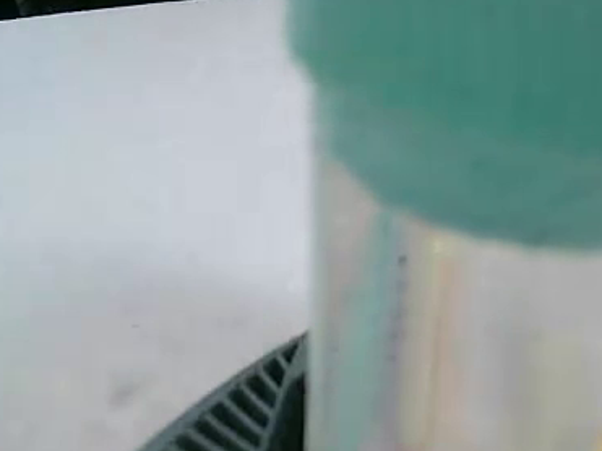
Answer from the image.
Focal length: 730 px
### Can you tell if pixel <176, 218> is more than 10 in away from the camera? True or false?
True

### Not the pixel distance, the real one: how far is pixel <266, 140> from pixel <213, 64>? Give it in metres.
I get 0.073 m.

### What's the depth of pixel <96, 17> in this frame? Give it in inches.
Close to 17.5 in.

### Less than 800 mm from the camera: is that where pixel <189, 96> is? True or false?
True

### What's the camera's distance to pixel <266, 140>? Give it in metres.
The depth is 0.366 m.

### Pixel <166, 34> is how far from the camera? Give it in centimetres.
It's roughly 43.3 cm from the lens.

